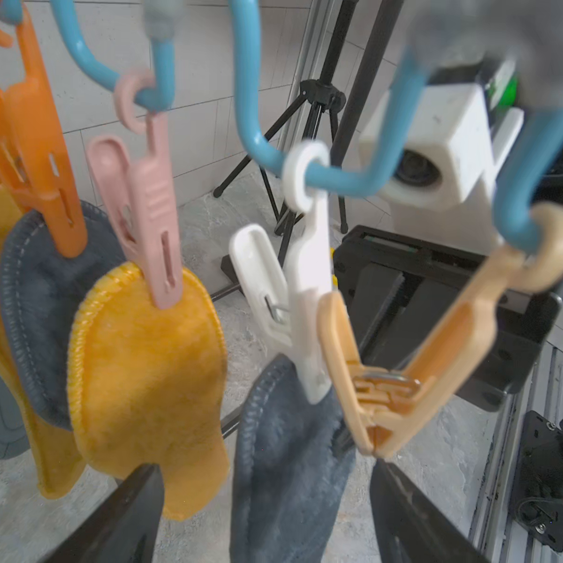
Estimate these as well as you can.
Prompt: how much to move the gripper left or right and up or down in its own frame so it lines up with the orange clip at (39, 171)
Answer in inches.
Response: To center the orange clip at (39, 171) on the tool axis, the gripper moves 3 inches to the left and 3 inches up.

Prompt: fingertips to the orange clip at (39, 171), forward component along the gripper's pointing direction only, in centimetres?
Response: About 5 centimetres along the axis.

